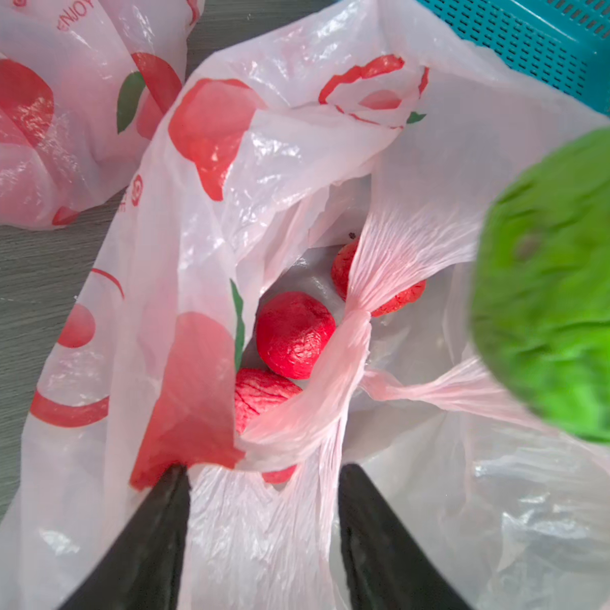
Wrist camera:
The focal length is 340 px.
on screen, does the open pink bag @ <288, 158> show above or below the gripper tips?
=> Above
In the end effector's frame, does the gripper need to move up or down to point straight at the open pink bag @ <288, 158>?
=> Up
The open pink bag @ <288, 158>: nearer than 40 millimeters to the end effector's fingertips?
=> No
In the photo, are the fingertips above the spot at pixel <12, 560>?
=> Yes
